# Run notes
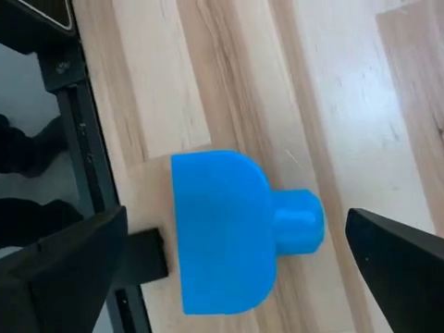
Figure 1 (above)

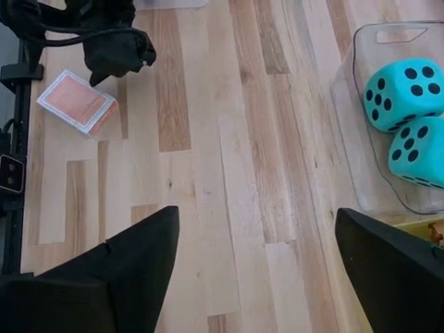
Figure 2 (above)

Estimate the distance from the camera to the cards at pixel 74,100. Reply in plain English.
About 0.459 m.
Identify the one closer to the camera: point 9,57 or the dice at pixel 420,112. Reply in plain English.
The dice at pixel 420,112 sits closer.
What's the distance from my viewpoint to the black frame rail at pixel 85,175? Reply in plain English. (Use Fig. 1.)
I'd estimate 0.157 m.
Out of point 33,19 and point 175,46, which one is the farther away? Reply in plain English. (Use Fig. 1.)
Point 175,46.
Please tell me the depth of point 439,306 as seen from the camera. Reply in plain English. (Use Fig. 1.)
Depth: 0.071 m.
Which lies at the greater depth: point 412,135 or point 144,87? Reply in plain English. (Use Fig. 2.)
Looks like point 144,87.
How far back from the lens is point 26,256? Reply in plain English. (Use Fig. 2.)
Around 0.394 m.
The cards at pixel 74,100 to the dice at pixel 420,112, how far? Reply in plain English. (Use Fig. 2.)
Just about 0.492 m.
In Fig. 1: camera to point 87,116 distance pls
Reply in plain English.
Approximately 0.157 m.
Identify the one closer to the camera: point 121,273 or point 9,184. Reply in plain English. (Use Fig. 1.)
The closer one is point 121,273.
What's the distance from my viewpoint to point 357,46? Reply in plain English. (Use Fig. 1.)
Around 0.140 m.
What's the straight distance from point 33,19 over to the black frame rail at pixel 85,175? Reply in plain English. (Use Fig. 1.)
Best guess: 0.076 m.
